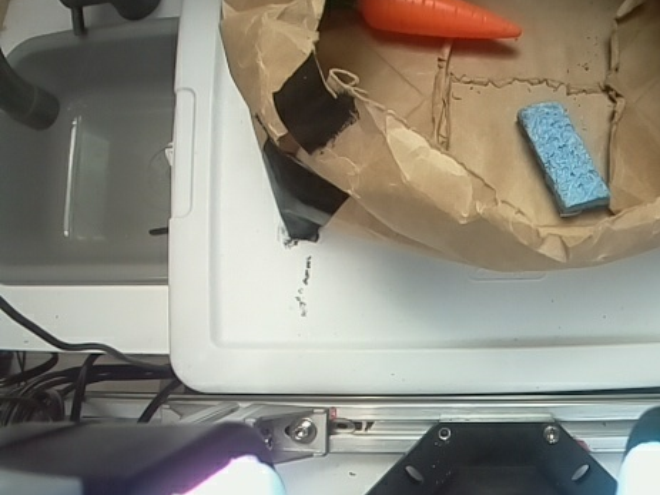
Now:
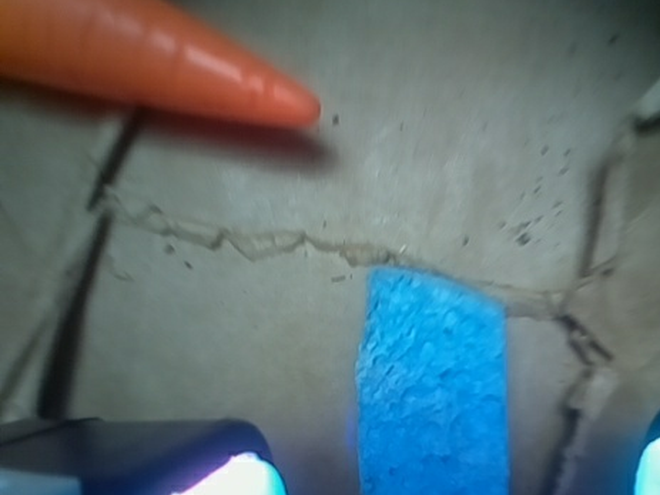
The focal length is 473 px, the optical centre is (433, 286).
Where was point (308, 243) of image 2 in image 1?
[516, 80]
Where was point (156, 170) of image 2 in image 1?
[460, 63]
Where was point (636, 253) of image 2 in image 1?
[625, 64]
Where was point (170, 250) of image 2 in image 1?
[471, 88]
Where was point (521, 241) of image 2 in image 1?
[586, 69]
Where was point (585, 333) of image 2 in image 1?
[613, 90]
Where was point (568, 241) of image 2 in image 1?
[601, 66]
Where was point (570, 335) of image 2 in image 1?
[608, 94]
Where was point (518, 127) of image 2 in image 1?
[578, 31]
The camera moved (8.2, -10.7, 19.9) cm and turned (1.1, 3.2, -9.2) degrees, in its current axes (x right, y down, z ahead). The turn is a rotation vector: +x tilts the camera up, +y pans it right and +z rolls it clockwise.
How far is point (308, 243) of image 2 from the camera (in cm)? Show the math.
Match in image 1: (516, 80)
Lens distortion: small
Corrected for the turn = (516, 80) rotated by (-1.1, -3.2, 9.2) degrees = (519, 106)
Shift in x = 519 − 308 = 211 px
Pixels from centre = 519 − 433 = 86 px
Depth = (focal length × move right − pixels from centre × move ahead) ÷ shift = (473 × 8.2 − 86 × 19.9) ÷ 211 = (3878.6 − 1711.4) ÷ 211 = 2167.2 ÷ 211 = 10.3 cm
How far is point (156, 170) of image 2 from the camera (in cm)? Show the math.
Match in image 1: (460, 63)
Lens distortion: too large to triangulate
Depth by eye ≈ 9.8 cm
